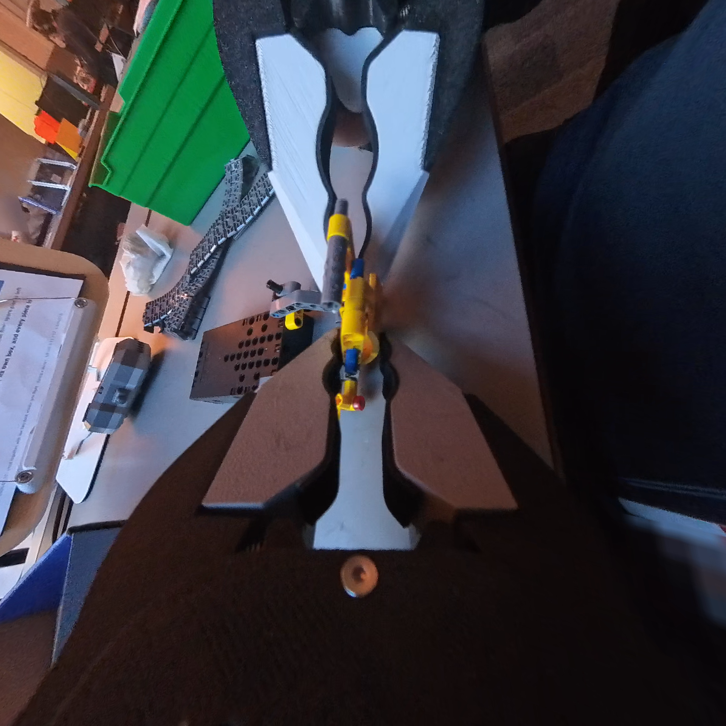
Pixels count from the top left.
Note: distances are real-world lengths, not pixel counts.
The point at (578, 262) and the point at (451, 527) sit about 14.1 cm from each other.
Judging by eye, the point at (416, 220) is 17.7 cm from the camera.
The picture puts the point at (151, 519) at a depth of 6.1 cm.
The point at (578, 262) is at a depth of 14.3 cm.
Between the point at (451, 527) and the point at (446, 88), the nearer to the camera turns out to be the point at (451, 527).
